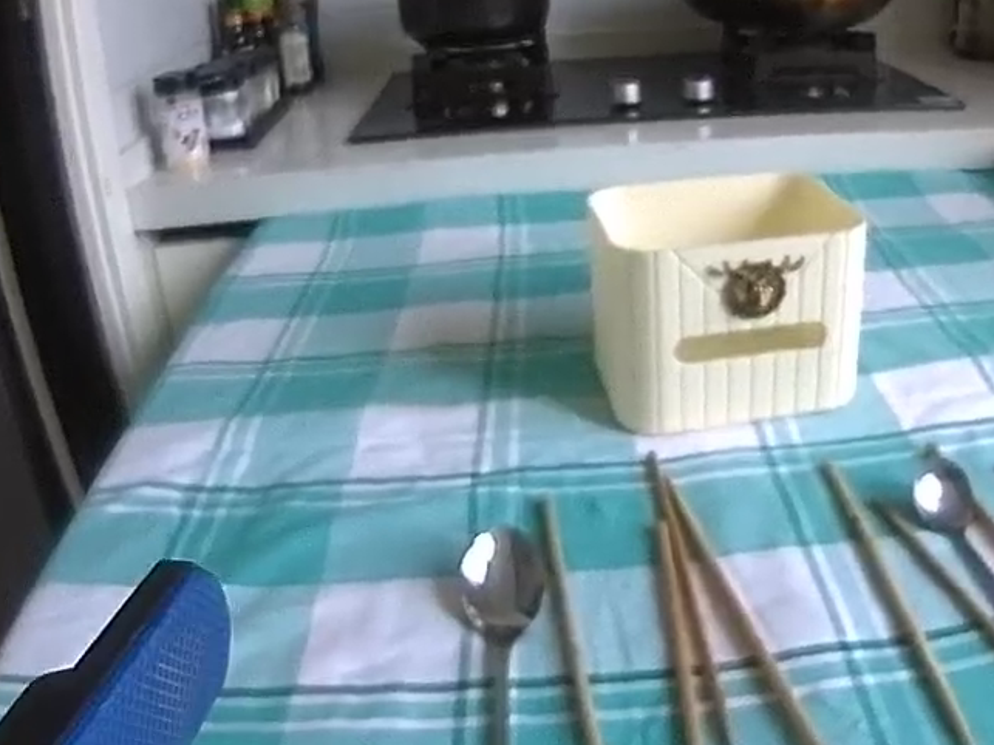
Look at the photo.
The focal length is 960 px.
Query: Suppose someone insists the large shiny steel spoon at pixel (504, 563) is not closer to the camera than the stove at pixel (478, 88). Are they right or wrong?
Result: wrong
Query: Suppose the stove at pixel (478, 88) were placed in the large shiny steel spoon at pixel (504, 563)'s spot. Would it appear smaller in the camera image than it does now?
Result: no
